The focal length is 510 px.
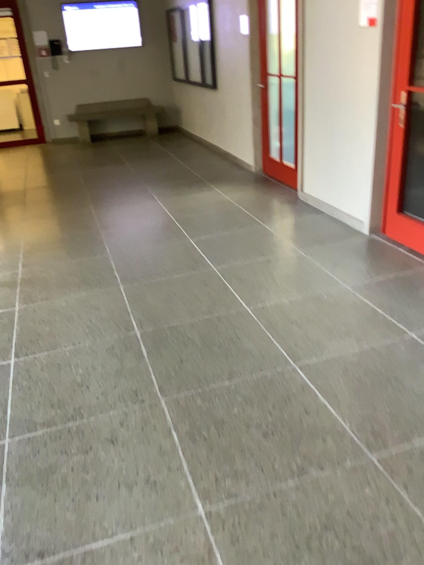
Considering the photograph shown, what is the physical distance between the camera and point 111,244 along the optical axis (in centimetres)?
436

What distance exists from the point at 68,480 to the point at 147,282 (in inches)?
70.3

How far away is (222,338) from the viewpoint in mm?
2851

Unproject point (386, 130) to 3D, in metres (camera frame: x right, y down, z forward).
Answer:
(1.29, -1.12, 3.75)

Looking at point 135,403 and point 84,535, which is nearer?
point 84,535

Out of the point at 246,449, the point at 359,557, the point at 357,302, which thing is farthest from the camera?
the point at 357,302

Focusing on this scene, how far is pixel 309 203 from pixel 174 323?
2461 mm

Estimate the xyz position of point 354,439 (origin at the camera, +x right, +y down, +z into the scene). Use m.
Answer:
(0.58, 0.64, 2.06)

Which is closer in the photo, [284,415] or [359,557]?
[359,557]

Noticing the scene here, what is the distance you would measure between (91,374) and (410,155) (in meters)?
2.88

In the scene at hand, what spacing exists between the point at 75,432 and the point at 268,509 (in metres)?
0.92

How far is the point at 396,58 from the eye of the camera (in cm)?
353

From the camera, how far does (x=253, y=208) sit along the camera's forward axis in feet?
16.3

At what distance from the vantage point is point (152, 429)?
2216 mm

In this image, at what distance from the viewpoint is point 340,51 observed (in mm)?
4025

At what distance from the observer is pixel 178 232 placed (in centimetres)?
449

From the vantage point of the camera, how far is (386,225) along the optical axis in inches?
156

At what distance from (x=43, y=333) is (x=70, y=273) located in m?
0.89

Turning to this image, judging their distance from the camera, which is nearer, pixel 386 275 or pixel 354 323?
pixel 354 323

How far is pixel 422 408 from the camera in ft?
7.15

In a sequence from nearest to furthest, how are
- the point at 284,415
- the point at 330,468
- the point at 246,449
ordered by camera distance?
the point at 330,468 < the point at 246,449 < the point at 284,415

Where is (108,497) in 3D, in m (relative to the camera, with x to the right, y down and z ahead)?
(-0.38, 0.80, 1.89)

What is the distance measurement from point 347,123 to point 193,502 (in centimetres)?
327
